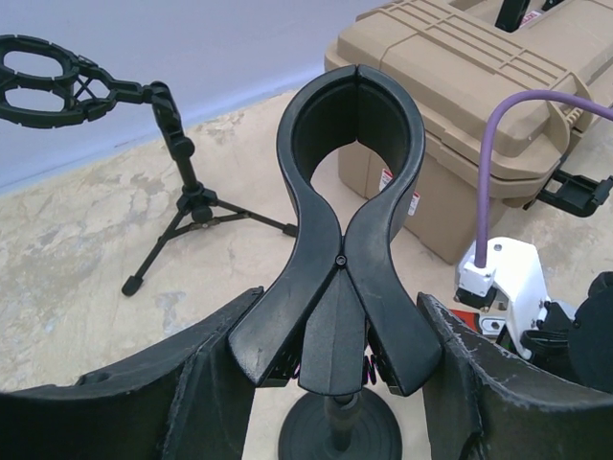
With the camera turning leftward, would whatever is at the centre of the current view leave the shot later or earlier than the tan toolbox at pixel (x=584, y=48)?
later
Does a leftward nudge carry the tan toolbox at pixel (x=584, y=48) toward the centre or away from the centre of the image?
toward the centre
